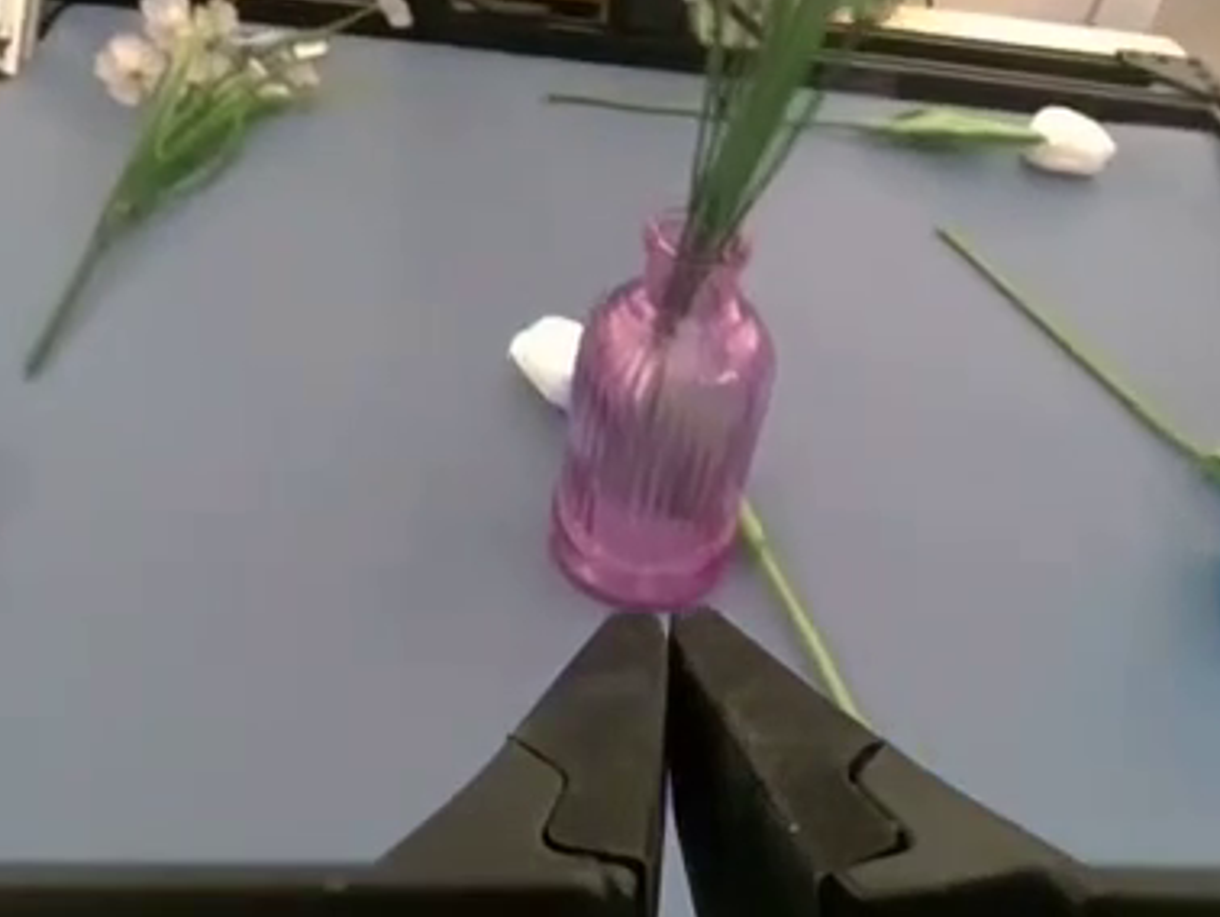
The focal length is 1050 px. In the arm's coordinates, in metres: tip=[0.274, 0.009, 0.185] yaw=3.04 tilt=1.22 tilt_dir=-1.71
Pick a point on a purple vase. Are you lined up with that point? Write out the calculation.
Purple vase: pixel (660, 463)
Going straight down, the gripper lands: below the image
Offset right in the image: about 0.026 m
Offset up in the image: about 0.170 m
Image right, in the arm's axes = (cos(yaw), sin(yaw)) = (cos(3.04), sin(3.04)) = (-0.995, 0.101)
Image up, in the arm's axes = (-sin(yaw), cos(yaw)) = (-0.101, -0.995)
Move = offset right * image right + offset up * image up = 0.026 * (-0.995, 0.101) + 0.170 * (-0.101, -0.995) = (-0.043, -0.167) m
Goal = tip + move = (0.274, 0.009) + (-0.043, -0.167) = (0.231, -0.158) m
Distance to move = sqrt((-0.043)^2 + (-0.167)^2) = 0.172 m
Lined up (within 0.02 m)? 0.172 >= 0.02, so no
